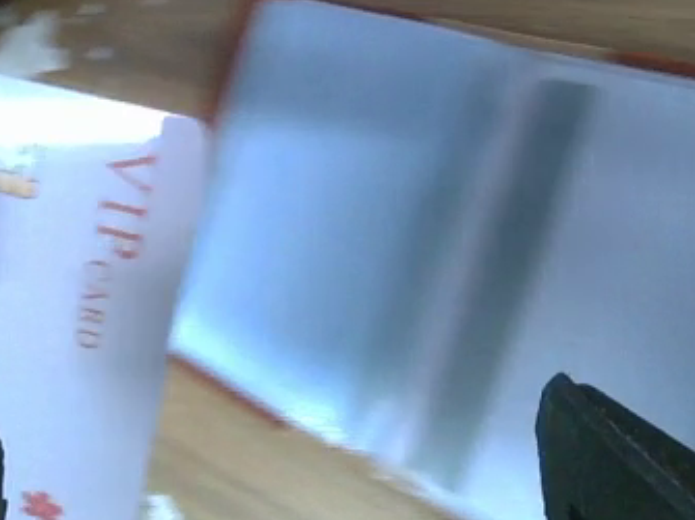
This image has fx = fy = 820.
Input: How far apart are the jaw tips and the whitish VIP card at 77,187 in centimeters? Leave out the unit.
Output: 4.0
